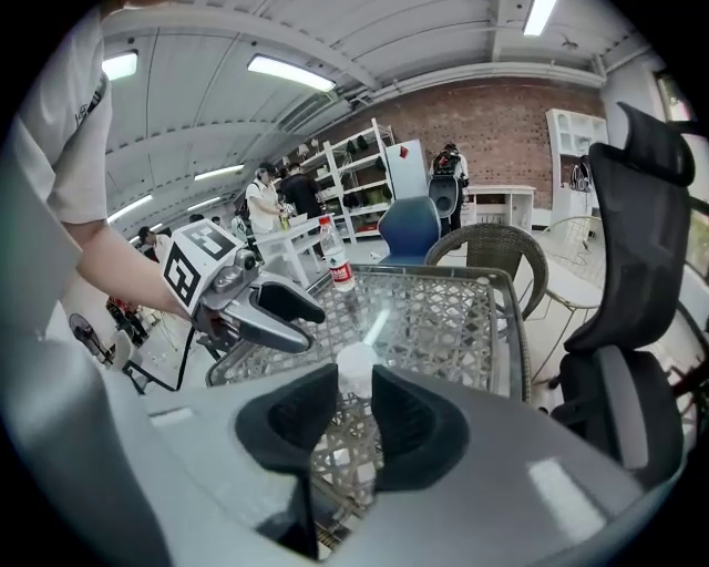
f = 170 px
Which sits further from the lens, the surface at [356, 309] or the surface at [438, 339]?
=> surface at [356, 309]
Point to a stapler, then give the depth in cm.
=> no stapler in this image
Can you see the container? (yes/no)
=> yes
